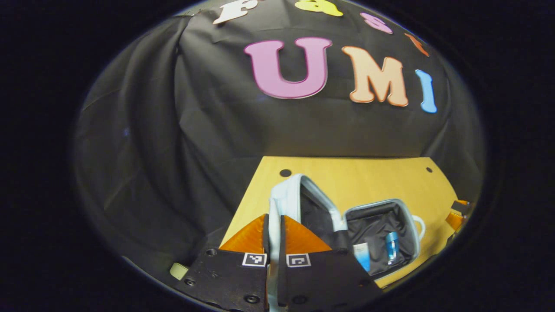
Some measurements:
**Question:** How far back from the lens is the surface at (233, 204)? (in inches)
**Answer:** 35.0

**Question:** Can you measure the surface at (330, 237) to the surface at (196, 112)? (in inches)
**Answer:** 29.0

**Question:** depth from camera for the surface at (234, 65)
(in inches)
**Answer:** 15.7

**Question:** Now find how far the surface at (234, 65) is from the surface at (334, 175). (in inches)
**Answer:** 25.6

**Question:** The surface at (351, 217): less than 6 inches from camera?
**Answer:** no

